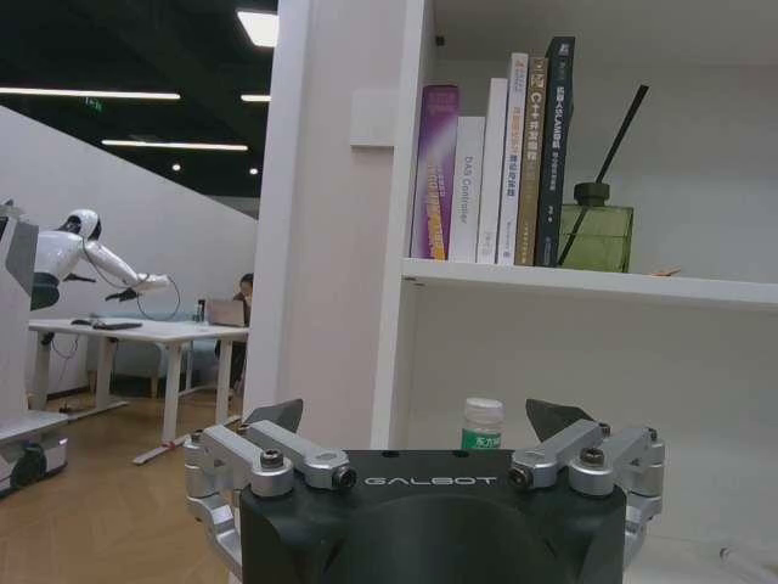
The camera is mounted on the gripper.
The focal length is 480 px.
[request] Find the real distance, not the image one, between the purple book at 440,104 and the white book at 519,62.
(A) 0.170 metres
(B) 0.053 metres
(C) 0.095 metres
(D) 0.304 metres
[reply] (C)
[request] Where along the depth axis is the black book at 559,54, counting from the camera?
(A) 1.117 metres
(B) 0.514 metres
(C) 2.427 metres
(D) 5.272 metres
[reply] (B)
